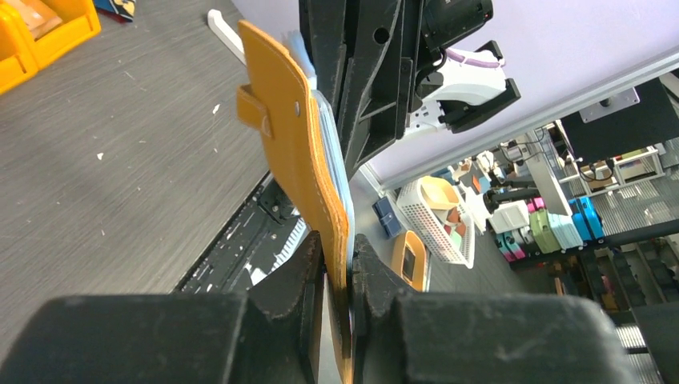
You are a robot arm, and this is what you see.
I need to know which of point (162, 246) and point (523, 211) is farther from the camera. Answer: point (523, 211)
I need to know which of point (100, 62) and point (377, 188) is farther from the camera. Answer: point (377, 188)
I need to know which of point (109, 350) and point (423, 180) is farther from the camera. Answer: point (423, 180)
What's the camera's distance to point (645, 103)? Answer: 80 cm
How much distance lies between point (162, 246) and point (523, 211), point to point? Answer: 486 cm
How far does point (423, 180) sit from point (645, 103)? Answer: 55 cm
I need the actual distance from point (109, 350) to point (377, 188), not the on-screen one. Answer: 98 cm
